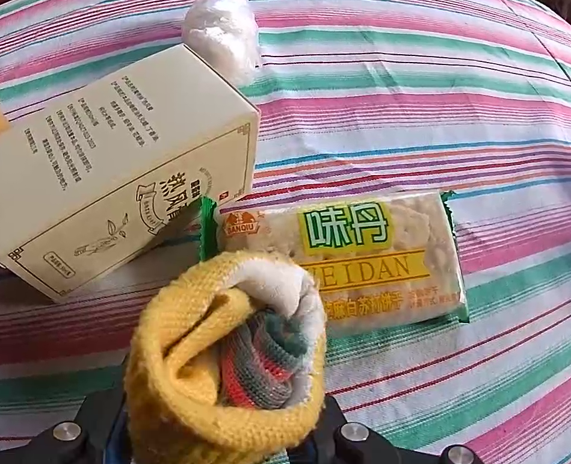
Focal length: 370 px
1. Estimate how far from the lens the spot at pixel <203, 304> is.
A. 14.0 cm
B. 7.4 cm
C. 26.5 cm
B
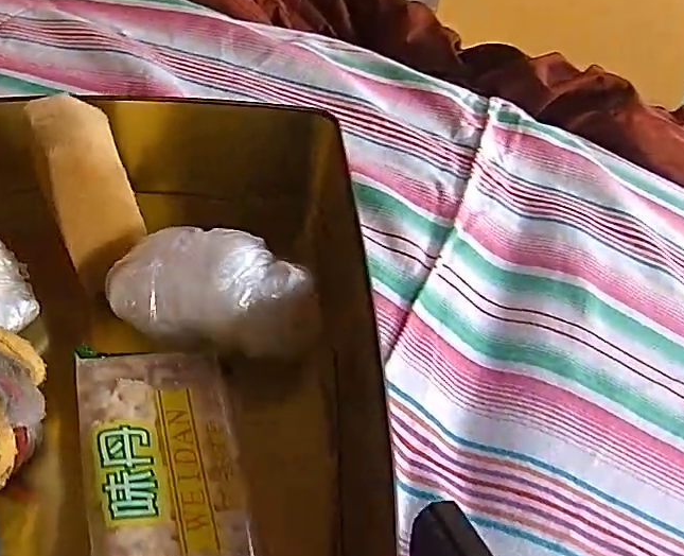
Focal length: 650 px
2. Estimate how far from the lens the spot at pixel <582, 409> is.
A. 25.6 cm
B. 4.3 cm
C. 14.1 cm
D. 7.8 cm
A
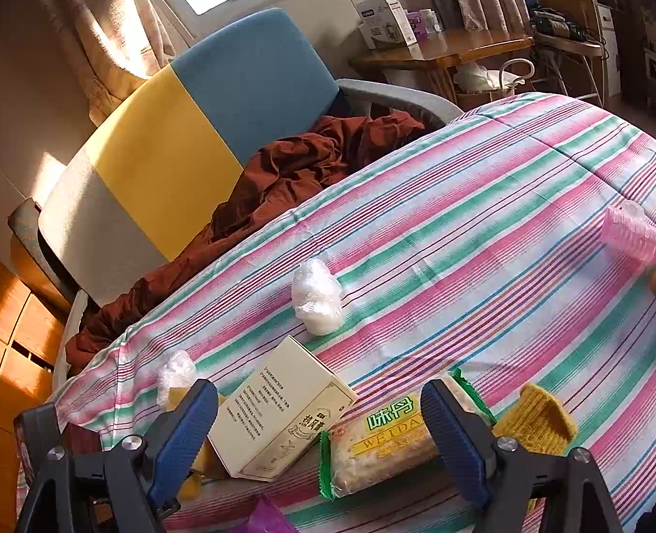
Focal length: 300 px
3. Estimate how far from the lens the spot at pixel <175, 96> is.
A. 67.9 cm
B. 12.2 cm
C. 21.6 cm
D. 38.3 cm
A
